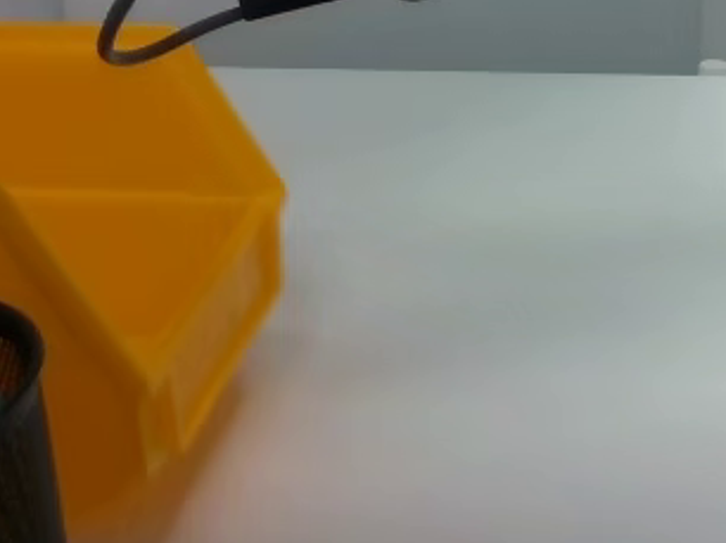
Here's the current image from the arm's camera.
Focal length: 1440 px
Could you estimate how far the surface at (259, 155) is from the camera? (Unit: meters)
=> I'd say 0.52 meters.
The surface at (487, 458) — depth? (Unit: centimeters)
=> The depth is 47 centimeters.
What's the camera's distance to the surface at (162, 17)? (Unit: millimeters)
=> Somewhere near 892 millimeters.
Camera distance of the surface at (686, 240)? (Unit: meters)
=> That's 0.61 meters.
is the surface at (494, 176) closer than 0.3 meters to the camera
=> nope
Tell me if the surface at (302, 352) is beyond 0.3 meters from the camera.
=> yep
